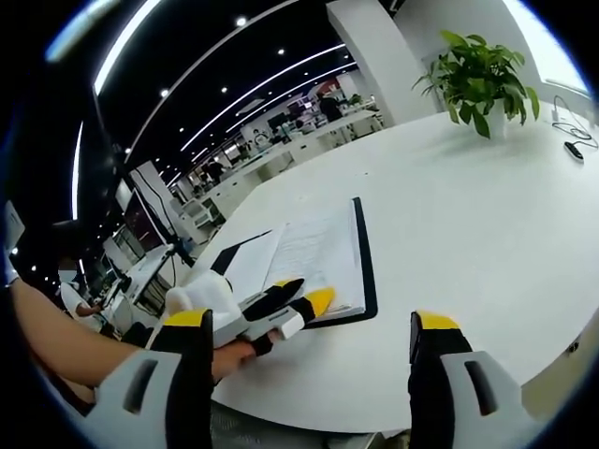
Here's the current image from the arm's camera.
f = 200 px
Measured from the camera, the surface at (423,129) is 27.0 in away.
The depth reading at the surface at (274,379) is 7.8 in.
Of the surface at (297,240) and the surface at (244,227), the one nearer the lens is the surface at (297,240).
